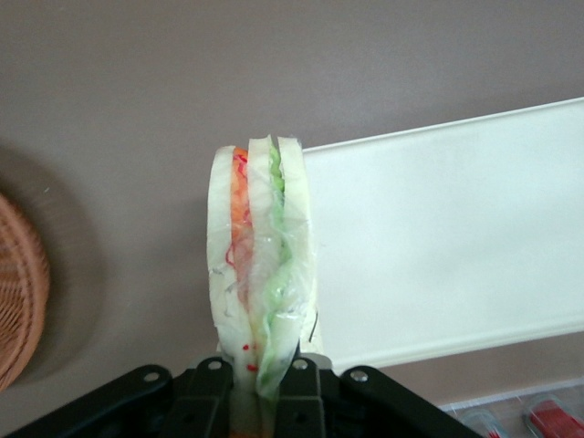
Under 700 millimeters from the camera, the basket at pixel [19, 292]? Write 1 for yes and 0 for no. 1
How far from the camera would you say pixel [436, 369] is? A rough figure will do. Answer in a sentence. It's about 427 millimeters away.
How far is pixel [570, 372] from where the picture was taken? A rough figure will do. Tell me briefly. Somewhere near 430 millimeters.
Work out how far pixel [500, 300] is from the basket at pixel [19, 292]. A rough figure will do. Answer in a sentence. That's roughly 519 millimeters.
In this picture, how far from the camera is pixel [486, 183]? A rough figure will do. Answer in a sentence. The depth is 389 millimeters.
How much distance separates the camera from pixel [338, 286]? A rough figure will do. Tell me briefly. 405 millimeters or so.
Measure the straight-line distance from pixel [338, 286] to pixel [547, 297]. A rough figure will do. Answer in a sentence. I get 247 millimeters.
Is pixel [39, 64] less than 200 millimeters out from the lens? Write 1 for yes and 0 for no. 0
